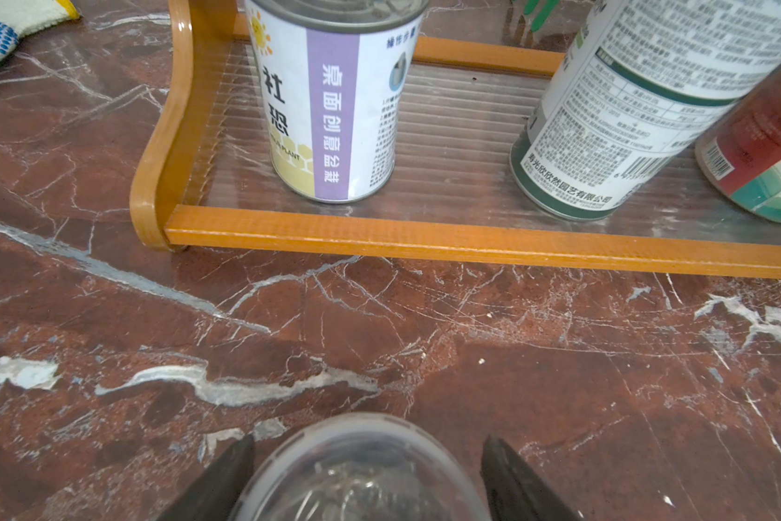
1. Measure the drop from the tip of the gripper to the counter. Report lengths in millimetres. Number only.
50
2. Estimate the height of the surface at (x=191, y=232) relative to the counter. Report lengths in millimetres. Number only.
26
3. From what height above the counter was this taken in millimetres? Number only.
157
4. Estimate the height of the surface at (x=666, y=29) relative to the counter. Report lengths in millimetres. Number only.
104
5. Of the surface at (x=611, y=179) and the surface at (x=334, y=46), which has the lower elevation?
surface at (x=611, y=179)
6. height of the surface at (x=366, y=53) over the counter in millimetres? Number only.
91
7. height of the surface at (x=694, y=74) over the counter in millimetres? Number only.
96
